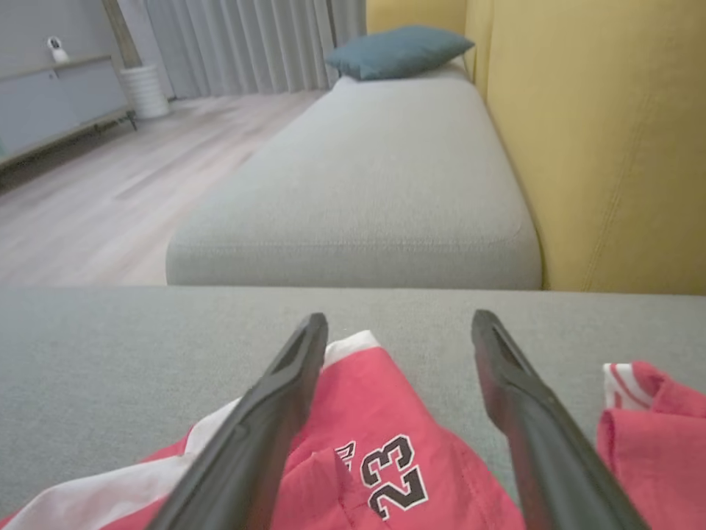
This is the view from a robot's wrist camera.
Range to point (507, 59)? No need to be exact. 87 centimeters
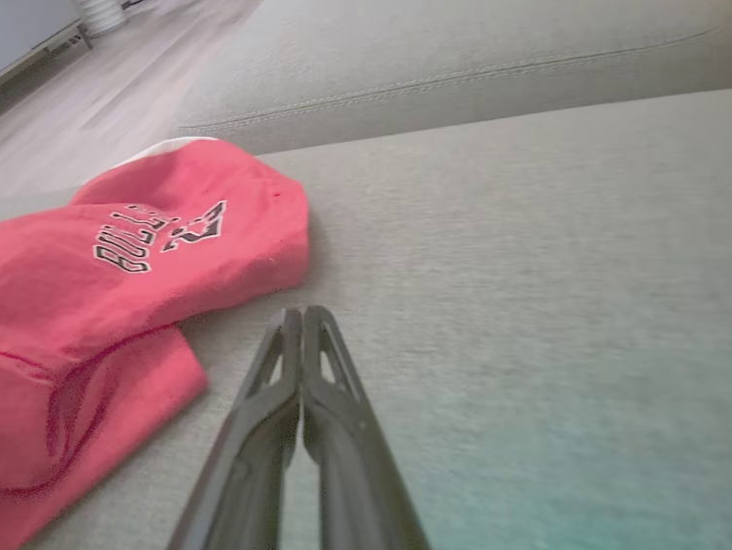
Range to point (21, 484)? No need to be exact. 13 centimeters
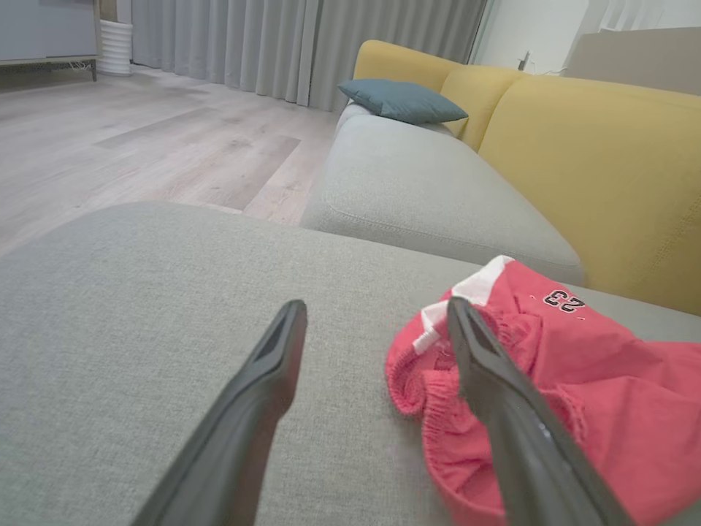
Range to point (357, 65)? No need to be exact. 270 centimeters
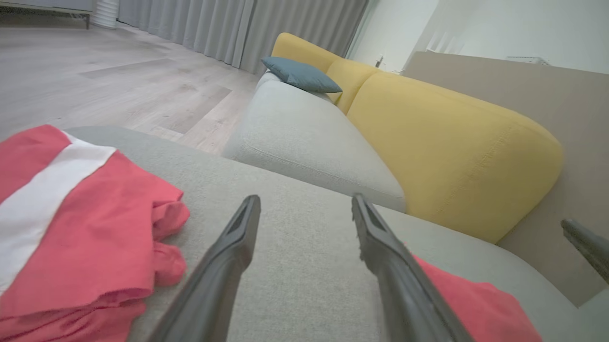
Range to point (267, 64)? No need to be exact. 171 centimeters
